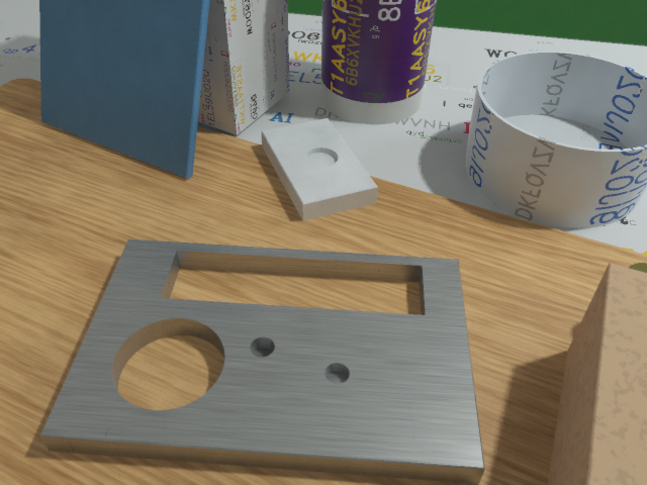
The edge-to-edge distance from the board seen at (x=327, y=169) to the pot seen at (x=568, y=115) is 58 mm.
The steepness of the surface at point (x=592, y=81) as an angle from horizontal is 88 deg.
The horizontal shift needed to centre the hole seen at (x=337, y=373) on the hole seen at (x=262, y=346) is 31 mm.
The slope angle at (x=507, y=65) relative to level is 89 deg.
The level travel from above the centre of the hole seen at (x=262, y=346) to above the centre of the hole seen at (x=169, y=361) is 36 mm.
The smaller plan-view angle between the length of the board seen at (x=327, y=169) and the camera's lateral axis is 69 deg.
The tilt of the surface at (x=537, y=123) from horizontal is 0 deg.
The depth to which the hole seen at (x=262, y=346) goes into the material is 7 mm.
